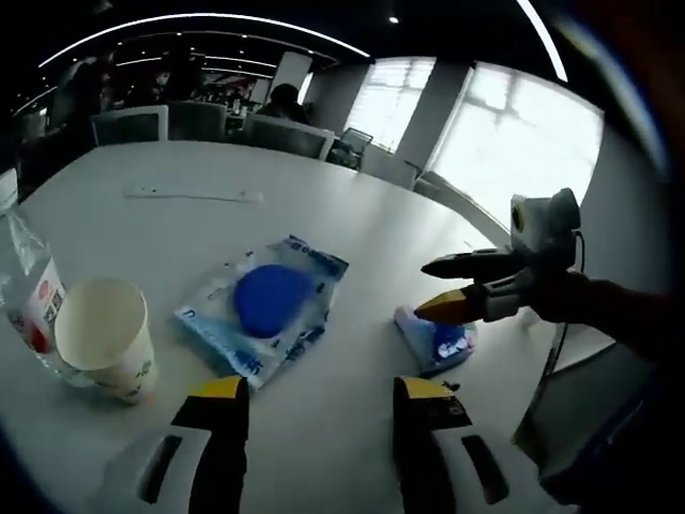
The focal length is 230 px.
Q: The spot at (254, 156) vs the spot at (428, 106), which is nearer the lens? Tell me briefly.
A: The closer one is the spot at (254, 156).
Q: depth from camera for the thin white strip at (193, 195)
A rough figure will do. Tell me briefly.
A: The camera is 15 in from the thin white strip at (193, 195).
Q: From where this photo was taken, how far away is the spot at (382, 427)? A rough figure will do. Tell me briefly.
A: I'd say 7 in.
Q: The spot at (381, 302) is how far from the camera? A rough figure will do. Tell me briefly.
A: Roughly 12 in.
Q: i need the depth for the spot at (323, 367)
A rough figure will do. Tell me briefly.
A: Its depth is about 9 in.
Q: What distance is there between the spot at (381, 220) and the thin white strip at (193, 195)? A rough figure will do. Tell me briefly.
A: My estimate is 17 in.
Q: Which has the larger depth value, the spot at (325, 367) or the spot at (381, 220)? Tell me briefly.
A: It's the spot at (381, 220).
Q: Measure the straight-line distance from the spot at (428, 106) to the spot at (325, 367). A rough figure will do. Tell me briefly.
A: I'd say 135 in.
